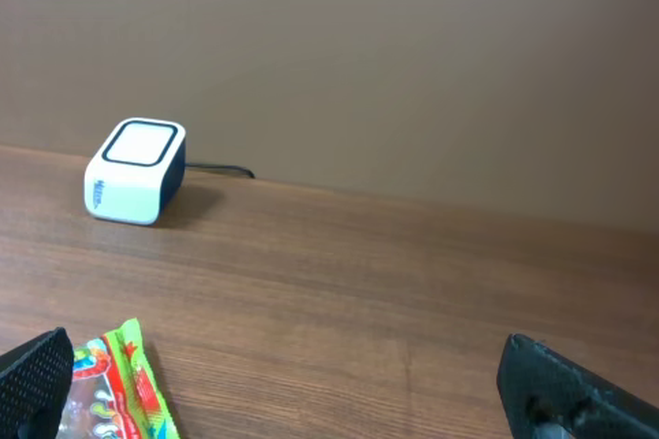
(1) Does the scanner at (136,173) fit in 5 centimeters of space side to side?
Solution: no
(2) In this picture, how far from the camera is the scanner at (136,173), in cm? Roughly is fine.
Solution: approx. 49 centimeters
